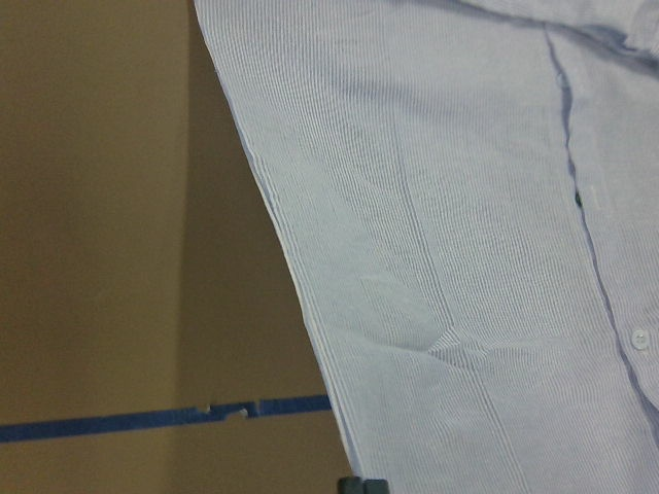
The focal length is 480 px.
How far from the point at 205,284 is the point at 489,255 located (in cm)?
17.7

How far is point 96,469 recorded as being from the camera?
0.26 m

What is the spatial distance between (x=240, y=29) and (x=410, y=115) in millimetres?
119

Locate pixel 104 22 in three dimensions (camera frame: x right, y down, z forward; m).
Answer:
(-0.139, -0.141, 0.295)

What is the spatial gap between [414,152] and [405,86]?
4.3 cm

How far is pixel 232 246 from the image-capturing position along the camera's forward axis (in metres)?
0.29

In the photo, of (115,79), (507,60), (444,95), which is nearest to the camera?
(115,79)

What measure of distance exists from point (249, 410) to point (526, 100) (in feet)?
0.91

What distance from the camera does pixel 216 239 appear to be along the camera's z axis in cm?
28.8

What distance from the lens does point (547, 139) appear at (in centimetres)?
33.6

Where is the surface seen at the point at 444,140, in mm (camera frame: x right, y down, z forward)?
(74, -71, 311)

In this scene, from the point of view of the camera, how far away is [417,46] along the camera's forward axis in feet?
1.04

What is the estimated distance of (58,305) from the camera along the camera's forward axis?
267mm

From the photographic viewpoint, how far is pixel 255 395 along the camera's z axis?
282mm

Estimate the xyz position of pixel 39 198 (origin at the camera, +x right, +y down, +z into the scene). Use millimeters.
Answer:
(-166, -30, 273)

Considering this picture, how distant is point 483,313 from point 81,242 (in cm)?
24.2

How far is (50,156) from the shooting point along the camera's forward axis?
278 millimetres

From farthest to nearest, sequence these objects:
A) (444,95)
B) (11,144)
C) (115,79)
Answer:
1. (444,95)
2. (115,79)
3. (11,144)

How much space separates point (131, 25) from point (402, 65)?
0.563 feet

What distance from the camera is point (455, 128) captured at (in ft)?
1.04

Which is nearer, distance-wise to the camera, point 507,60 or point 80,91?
point 80,91

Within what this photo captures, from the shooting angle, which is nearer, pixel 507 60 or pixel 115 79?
pixel 115 79
